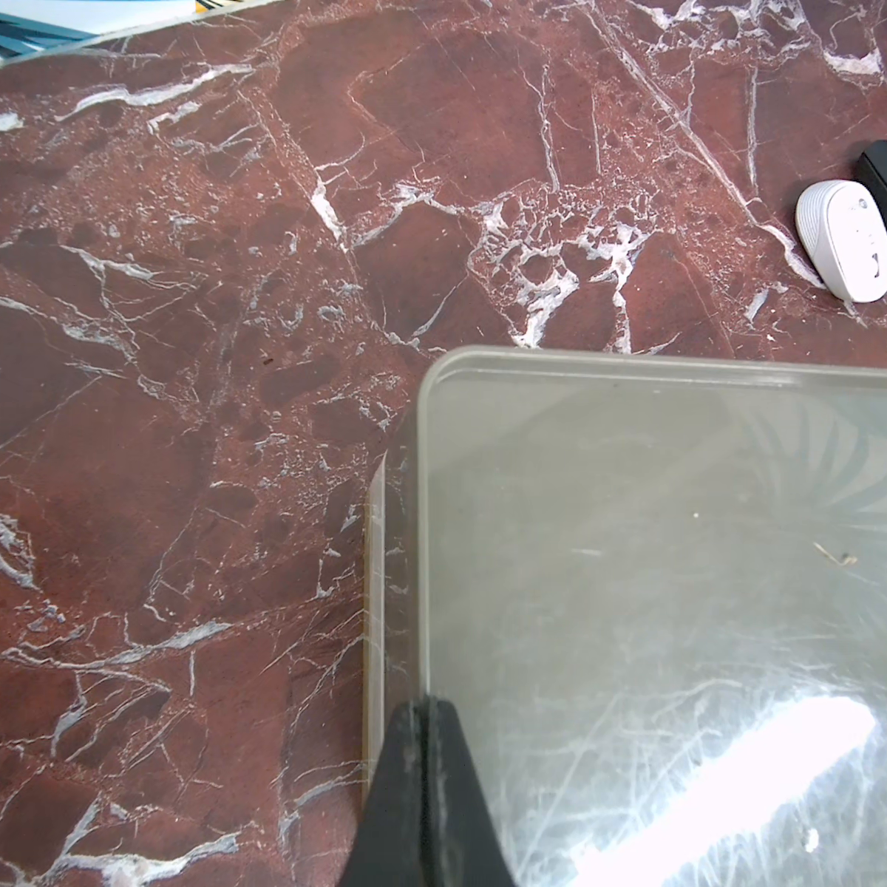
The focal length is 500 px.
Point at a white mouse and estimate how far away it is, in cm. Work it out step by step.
Position in the image: (840, 219)
Edge pixels: (822, 181), (869, 301)
Span in pixels = sqrt((869 - 822)**2 + (301 - 181)**2) = 129 px
Real span ~ 9.6 cm
Depth = focal length * real span / span in pixels = 500 * 9.6 / 129 = 37.2 cm
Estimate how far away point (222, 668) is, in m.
0.283
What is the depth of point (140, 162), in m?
0.329
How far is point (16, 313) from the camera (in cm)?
29.9
